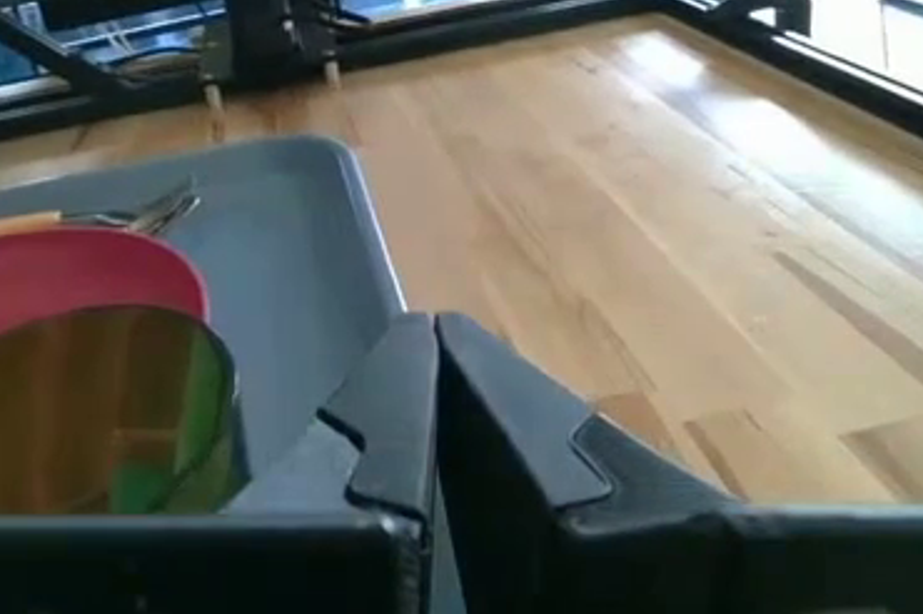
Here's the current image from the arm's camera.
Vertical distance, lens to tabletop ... 23.4 cm.
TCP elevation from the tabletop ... 16.5 cm.
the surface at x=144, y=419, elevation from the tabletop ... 9.3 cm.
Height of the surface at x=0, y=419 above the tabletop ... 10.2 cm.
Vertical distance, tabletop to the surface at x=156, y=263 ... 3.1 cm.
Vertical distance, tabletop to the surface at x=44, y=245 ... 3.2 cm.
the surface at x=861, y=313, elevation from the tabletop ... 0.0 cm.
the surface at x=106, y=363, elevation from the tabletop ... 10.6 cm.
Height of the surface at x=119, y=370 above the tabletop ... 10.4 cm.
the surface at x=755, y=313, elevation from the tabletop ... 0.0 cm.
